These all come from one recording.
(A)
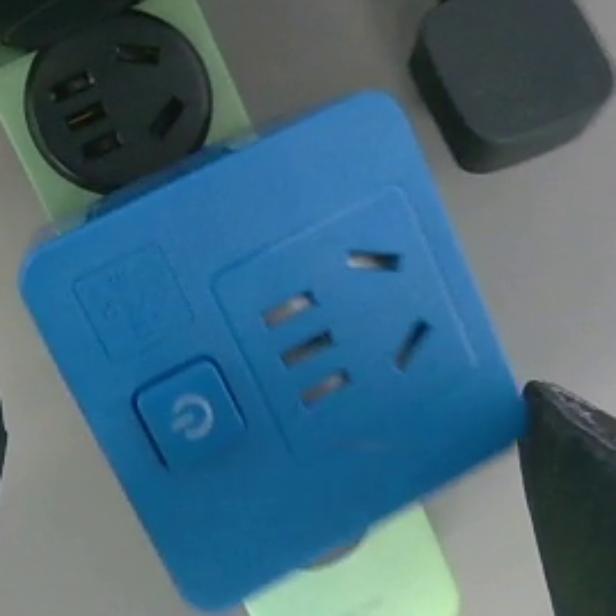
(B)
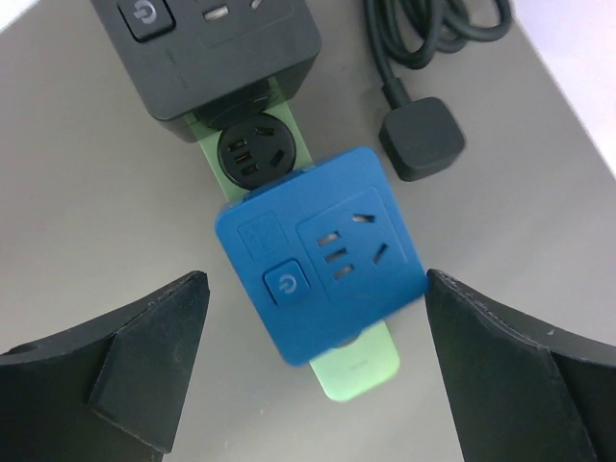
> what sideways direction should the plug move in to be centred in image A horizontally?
left
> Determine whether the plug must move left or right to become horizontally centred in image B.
left
